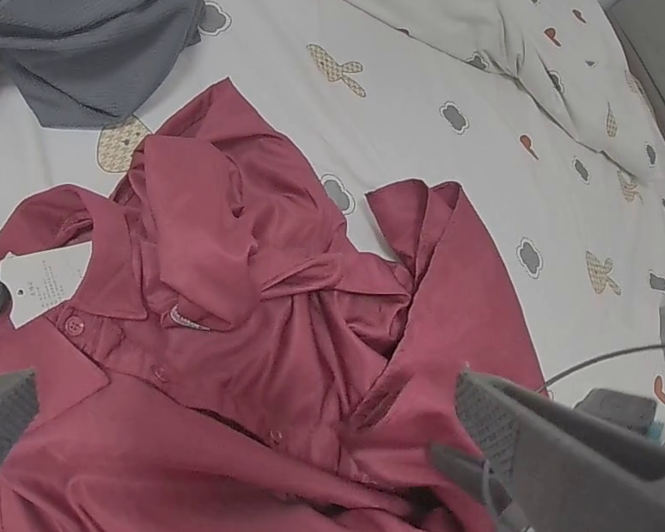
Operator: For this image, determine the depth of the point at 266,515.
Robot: about 0.264m
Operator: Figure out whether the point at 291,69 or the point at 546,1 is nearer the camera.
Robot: the point at 291,69
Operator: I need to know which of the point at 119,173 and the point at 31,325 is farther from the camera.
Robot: the point at 119,173
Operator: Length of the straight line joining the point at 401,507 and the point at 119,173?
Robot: about 0.314m
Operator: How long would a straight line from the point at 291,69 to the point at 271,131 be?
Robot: about 0.135m
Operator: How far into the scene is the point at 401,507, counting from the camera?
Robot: about 0.301m
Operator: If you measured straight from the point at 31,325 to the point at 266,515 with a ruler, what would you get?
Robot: about 0.180m
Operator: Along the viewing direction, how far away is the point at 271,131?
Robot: about 0.342m
